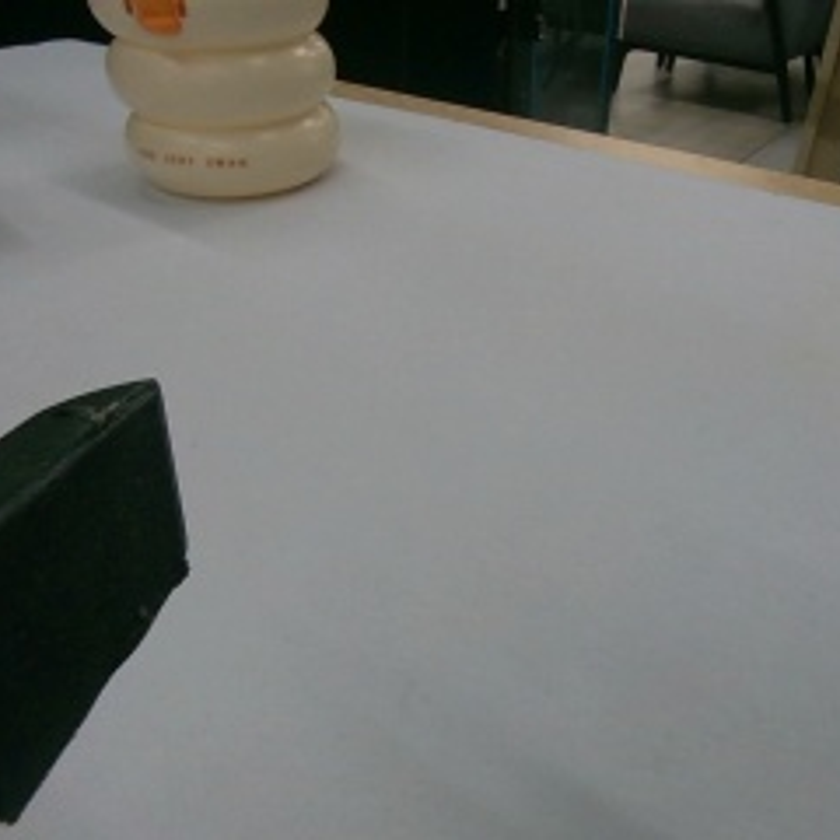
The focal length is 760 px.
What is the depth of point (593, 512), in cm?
19.7
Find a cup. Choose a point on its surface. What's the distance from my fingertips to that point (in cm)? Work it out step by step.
Where the fingertips would meet: at (560, 463), depth ≈ 11.2 cm
Cup: at (222, 106), depth ≈ 33.0 cm
Forward = object depth - fingertip depth = 33.0 - 11.2 = 21.8 cm
Right of the fingertips ≈ -13.0 cm
Down from the fingertips ≈ -14.3 cm
Straight-line distance = √(forward² + right² + down²) = √(21.8² + (-13.0)² + (-14.3)²) = 29.1 cm
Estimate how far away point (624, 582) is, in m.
0.18
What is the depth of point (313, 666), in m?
0.16
